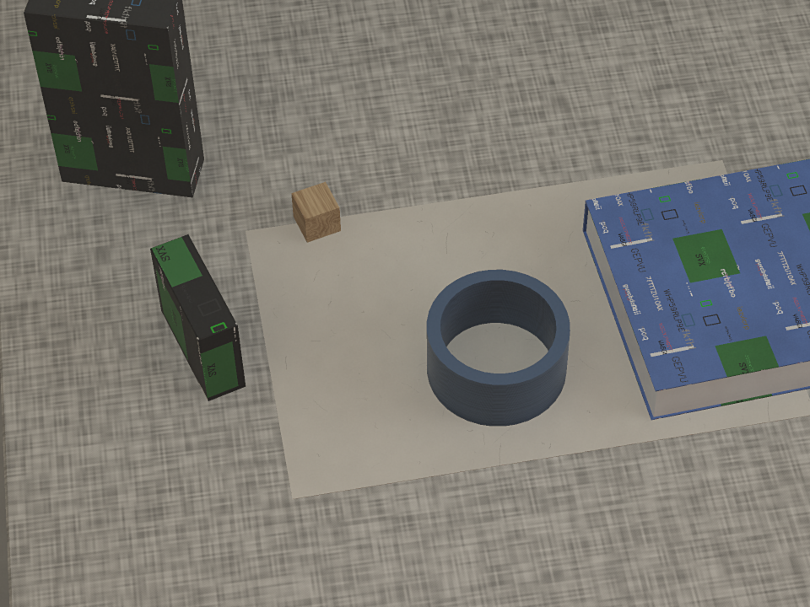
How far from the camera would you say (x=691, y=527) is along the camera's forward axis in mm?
1300

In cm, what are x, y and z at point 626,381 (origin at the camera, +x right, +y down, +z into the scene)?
(14.8, 5.2, 136.7)

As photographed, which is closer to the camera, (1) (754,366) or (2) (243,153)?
(1) (754,366)

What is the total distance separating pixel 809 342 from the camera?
1342mm

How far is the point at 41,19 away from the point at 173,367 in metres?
0.247

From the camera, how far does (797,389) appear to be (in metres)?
1.360

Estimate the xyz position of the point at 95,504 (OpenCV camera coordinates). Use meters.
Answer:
(-0.199, 0.129, 1.316)

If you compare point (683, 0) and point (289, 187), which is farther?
point (683, 0)

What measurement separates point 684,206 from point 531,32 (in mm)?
228

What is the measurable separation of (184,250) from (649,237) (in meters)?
0.316

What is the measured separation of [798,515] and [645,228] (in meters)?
0.228

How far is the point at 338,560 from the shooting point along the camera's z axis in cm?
128.9

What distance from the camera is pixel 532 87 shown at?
60.25 inches

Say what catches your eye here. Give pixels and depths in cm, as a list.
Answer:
- box [118,93]: 139.1 cm

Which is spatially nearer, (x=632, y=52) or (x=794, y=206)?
(x=794, y=206)

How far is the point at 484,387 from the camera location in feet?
4.307

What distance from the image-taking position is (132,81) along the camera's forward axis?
1379mm

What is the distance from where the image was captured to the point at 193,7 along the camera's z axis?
1.586 meters
